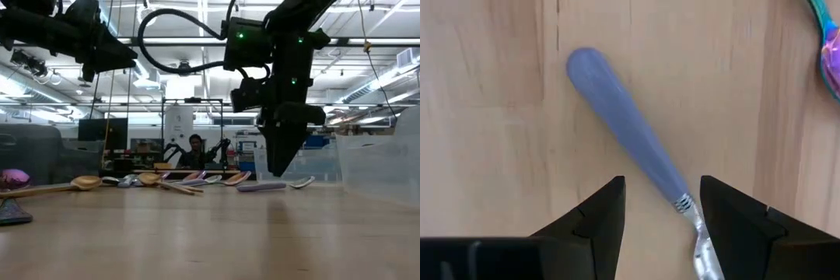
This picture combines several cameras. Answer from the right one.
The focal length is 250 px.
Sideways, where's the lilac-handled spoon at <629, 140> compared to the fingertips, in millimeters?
Compared with the fingertips, the lilac-handled spoon at <629, 140> sits off to the side by 18 millimeters to the left.
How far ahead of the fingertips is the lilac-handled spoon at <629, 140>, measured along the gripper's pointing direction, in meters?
The remaining forward travel before the fingers are even with the lilac-handled spoon at <629, 140> is 0.020 meters.
